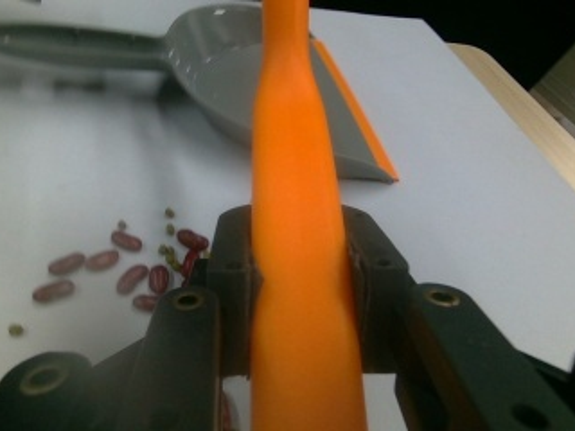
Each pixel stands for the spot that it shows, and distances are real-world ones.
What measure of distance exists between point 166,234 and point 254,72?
0.172 meters

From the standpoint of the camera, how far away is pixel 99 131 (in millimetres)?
231

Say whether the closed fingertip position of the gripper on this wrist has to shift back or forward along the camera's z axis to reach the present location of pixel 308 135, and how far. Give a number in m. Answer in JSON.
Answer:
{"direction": "back", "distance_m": 0.026}

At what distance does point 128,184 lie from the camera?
21.3 cm

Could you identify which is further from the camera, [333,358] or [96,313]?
[96,313]

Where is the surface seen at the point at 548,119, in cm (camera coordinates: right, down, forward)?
(27.1, -10.0, 42.7)

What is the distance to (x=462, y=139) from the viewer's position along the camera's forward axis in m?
0.326

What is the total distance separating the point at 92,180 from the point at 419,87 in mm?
293

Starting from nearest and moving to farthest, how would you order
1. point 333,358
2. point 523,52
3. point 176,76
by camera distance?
point 333,358 → point 176,76 → point 523,52

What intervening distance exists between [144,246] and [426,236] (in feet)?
0.543

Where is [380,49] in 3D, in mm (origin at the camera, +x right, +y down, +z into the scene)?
(91, -166, 395)

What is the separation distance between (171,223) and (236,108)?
4.42 inches

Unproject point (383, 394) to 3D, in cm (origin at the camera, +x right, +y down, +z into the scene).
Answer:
(4.2, 7.9, 17.6)

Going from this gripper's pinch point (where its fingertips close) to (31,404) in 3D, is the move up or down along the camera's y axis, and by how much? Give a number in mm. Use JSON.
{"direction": "down", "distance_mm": 20}

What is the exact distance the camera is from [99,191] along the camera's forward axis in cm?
20.5

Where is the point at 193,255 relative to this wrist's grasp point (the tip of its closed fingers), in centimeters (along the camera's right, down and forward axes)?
(-4.7, 1.4, 8.0)

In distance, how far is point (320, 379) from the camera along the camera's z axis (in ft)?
0.204

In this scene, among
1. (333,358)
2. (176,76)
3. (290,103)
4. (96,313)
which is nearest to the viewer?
(333,358)

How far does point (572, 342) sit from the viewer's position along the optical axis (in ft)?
0.726

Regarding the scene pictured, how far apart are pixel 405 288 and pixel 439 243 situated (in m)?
0.181

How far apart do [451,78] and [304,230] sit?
14.86 inches

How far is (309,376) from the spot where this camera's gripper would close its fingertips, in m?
0.054

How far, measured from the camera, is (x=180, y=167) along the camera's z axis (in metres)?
0.230

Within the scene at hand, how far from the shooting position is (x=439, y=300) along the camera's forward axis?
71 millimetres

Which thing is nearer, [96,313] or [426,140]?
[96,313]

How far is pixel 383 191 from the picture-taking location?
263 millimetres

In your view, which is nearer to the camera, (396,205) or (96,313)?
(96,313)
